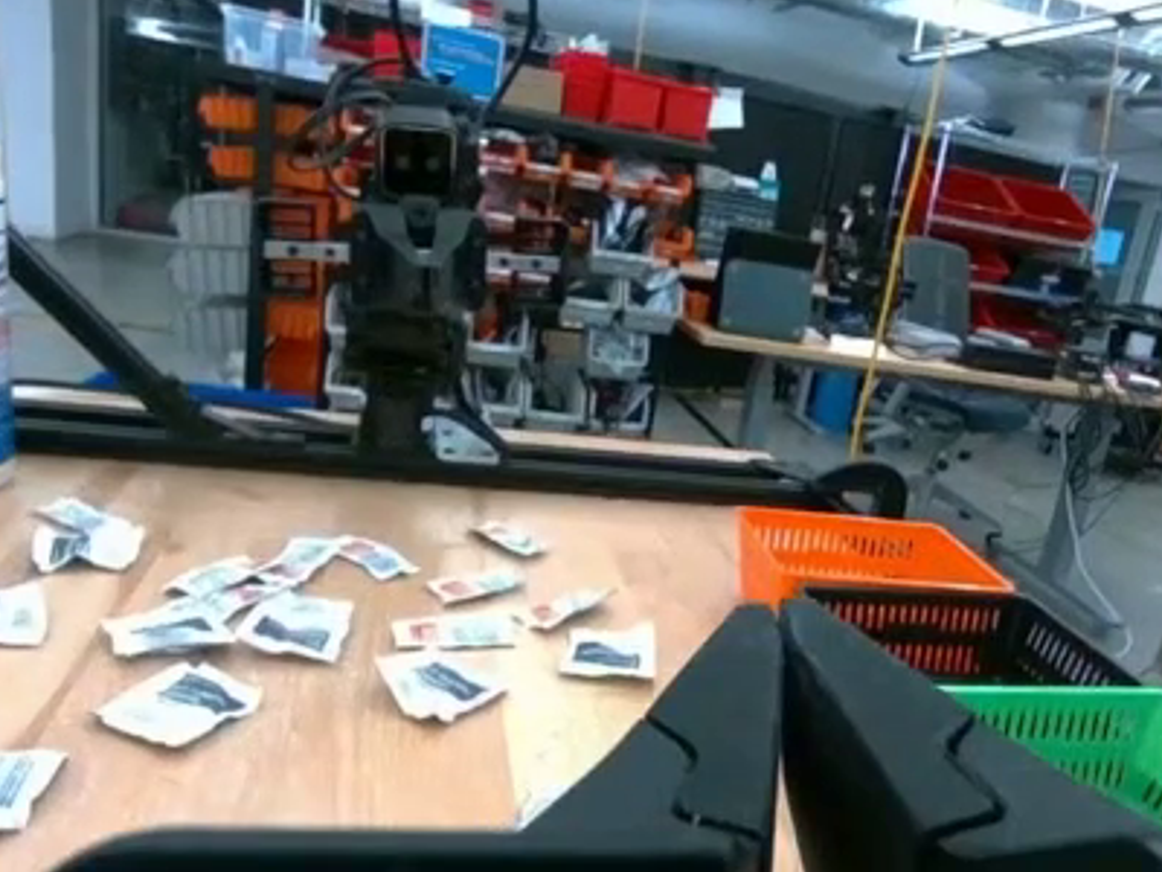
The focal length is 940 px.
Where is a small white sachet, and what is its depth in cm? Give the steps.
Position in the image: (190, 699)
Opposite edges: (125, 731), (235, 677)
Apparent size = √((235 − 125)² + (731 − 677)²) = 123 px
Real size ≈ 5.1 cm
Depth = focal length × real size ÷ apparent size = 940 × 5.1 ÷ 123 = 39.0 cm
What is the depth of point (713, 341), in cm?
234.0
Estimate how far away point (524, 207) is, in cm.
224.0
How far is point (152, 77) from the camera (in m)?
5.091
